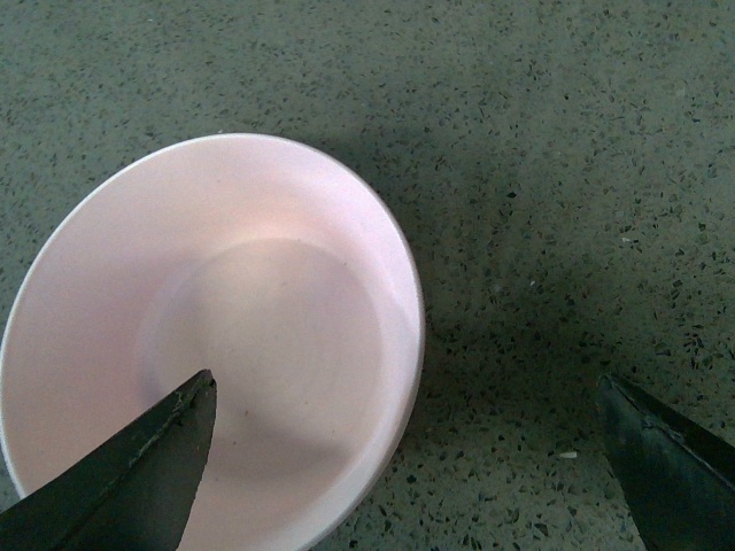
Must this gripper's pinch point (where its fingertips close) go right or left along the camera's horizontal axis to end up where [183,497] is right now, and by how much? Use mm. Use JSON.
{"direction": "left", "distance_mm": 43}

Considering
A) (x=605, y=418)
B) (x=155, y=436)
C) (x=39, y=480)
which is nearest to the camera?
(x=155, y=436)

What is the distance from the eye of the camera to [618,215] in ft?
0.515

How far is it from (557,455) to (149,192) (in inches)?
6.03

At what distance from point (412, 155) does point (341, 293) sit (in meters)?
0.061

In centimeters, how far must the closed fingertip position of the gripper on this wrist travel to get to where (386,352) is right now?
5.2

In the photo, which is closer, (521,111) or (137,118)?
(521,111)

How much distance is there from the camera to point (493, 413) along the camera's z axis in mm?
143

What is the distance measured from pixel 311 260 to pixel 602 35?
14.9 centimetres

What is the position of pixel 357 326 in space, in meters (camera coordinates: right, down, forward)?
(-0.003, 0.016, 0.158)

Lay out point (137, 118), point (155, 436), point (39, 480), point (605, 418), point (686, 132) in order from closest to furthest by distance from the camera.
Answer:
point (155, 436) < point (605, 418) < point (39, 480) < point (686, 132) < point (137, 118)

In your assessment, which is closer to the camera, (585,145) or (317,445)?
(317,445)

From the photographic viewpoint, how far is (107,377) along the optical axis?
15.8 centimetres

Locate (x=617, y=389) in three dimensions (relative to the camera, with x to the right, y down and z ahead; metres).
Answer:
(0.051, 0.022, 0.093)

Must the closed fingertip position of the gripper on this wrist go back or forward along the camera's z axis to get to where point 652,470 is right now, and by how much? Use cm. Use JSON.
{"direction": "back", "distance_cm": 1.8}

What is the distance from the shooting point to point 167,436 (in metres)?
0.079

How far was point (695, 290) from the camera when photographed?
0.145 m

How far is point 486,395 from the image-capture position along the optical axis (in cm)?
14.5

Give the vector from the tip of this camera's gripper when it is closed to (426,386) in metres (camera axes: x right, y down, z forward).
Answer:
(0.011, 0.012, 0.049)

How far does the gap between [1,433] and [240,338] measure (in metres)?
0.072

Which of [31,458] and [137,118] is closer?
[31,458]

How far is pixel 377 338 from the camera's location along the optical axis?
0.509 ft

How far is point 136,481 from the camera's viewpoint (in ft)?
0.232

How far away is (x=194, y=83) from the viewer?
0.209 m

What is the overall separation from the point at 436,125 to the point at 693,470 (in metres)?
0.143

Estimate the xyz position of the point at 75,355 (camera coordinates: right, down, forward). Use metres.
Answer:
(-0.098, 0.025, 0.152)

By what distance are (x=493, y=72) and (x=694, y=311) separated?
0.381 feet
